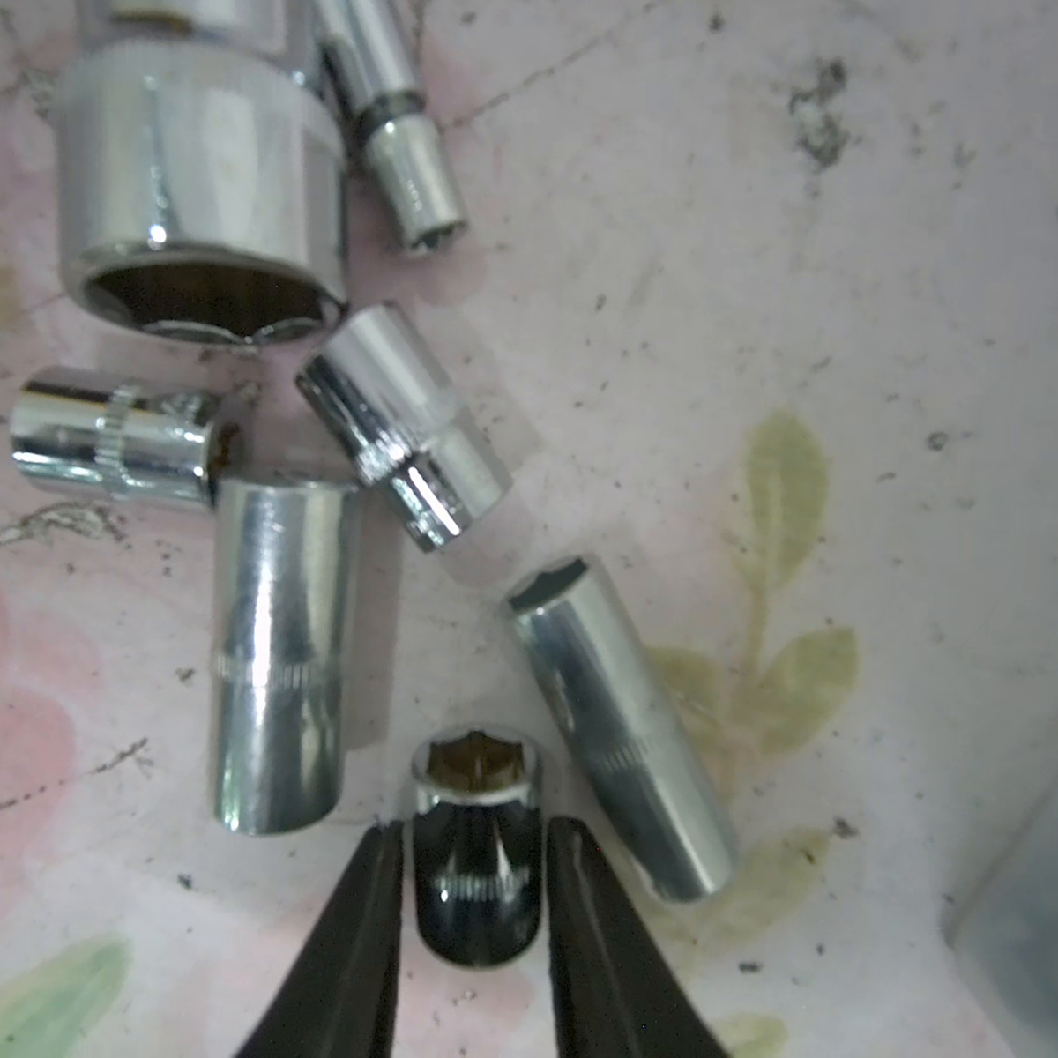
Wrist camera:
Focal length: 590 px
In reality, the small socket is 19 mm wide.
